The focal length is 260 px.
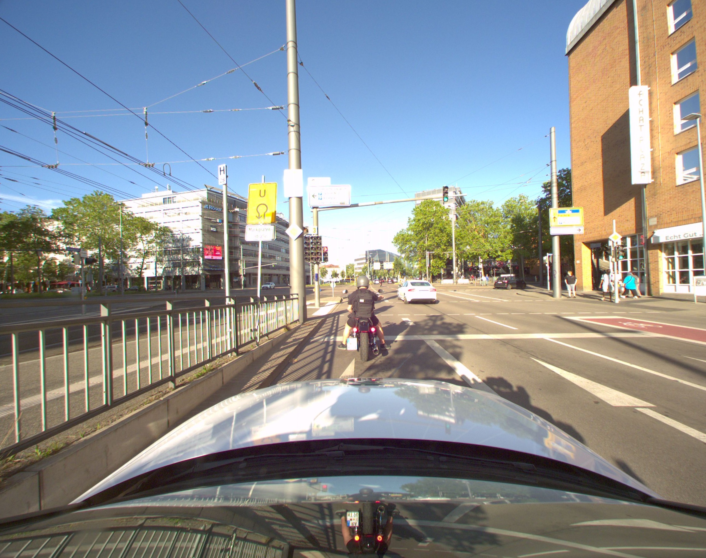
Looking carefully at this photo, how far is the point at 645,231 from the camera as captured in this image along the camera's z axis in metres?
16.0

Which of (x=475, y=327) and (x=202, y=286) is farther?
(x=202, y=286)

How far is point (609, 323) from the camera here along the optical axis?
842 cm

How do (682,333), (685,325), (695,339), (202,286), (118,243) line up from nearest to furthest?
(695,339) < (682,333) < (685,325) < (118,243) < (202,286)

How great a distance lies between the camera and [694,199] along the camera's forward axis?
1373cm

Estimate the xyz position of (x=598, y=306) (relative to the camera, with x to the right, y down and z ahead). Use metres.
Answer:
(12.01, 1.42, 13.18)

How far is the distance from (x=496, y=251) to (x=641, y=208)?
146 feet

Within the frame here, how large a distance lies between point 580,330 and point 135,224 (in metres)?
68.7

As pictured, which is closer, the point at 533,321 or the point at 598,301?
the point at 533,321

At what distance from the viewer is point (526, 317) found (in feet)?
32.1

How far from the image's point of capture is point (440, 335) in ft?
22.7

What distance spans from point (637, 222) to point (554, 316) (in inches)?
511

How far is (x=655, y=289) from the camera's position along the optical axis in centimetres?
1570

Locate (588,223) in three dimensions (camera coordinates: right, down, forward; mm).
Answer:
(17677, -4109, 20255)

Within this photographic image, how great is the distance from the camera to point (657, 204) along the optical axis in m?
15.5

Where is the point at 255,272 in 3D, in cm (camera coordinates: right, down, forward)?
(-3073, -163, 7908)

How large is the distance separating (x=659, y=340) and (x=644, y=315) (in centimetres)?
540

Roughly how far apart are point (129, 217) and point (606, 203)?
2920 inches

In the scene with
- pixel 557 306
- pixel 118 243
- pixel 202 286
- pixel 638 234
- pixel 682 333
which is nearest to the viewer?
pixel 682 333

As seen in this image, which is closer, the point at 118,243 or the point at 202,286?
the point at 118,243

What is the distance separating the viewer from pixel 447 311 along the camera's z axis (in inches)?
475

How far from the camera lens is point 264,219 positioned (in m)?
5.53

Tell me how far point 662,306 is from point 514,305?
19.5 feet
